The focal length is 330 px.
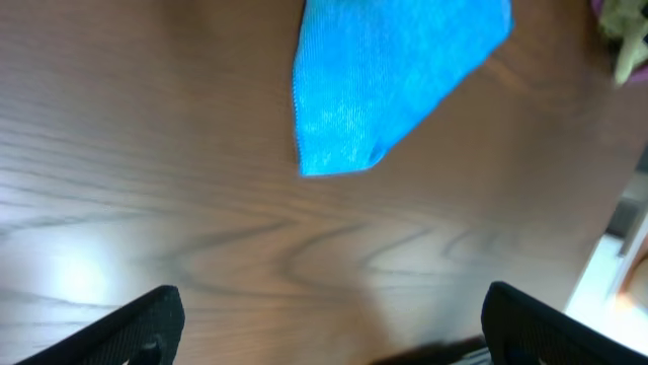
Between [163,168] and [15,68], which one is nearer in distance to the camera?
[15,68]

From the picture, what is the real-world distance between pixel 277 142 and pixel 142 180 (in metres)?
0.097

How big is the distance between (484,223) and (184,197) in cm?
39.7

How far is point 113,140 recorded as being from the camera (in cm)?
19.7

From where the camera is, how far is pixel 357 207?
0.322 metres

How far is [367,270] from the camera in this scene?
1.183 ft

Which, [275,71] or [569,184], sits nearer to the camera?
[275,71]

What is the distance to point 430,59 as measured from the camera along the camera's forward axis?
30.1 cm

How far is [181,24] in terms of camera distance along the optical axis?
19.6 centimetres

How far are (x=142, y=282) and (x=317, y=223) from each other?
0.145 metres

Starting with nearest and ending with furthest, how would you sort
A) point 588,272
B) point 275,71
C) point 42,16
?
point 42,16, point 275,71, point 588,272

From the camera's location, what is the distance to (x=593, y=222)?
70.3 centimetres

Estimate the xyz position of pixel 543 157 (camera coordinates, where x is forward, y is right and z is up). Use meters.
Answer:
(0.487, 0.323, 0.038)

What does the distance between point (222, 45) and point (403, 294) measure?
346 mm

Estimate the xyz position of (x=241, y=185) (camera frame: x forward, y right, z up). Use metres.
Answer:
(0.251, -0.065, -0.001)

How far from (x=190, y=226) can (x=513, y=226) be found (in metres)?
0.478

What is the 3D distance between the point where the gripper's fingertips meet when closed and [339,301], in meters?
0.275

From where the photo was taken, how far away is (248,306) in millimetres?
293

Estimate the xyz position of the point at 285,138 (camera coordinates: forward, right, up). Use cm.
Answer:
(25.7, -3.3, 3.5)

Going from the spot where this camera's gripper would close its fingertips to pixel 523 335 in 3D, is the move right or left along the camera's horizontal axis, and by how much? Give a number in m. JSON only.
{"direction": "right", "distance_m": 0.042}

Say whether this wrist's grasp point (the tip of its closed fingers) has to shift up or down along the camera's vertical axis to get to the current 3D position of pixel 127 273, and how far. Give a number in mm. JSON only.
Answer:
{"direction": "down", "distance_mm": 29}

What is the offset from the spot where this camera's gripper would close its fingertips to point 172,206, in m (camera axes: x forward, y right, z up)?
(0.134, -0.107, 0.018)

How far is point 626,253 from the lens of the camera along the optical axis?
92.3 centimetres

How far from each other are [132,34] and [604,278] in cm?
120.0

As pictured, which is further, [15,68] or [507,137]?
[507,137]

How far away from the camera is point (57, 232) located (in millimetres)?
198

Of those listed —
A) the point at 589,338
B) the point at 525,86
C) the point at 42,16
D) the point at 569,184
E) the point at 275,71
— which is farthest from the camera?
the point at 569,184
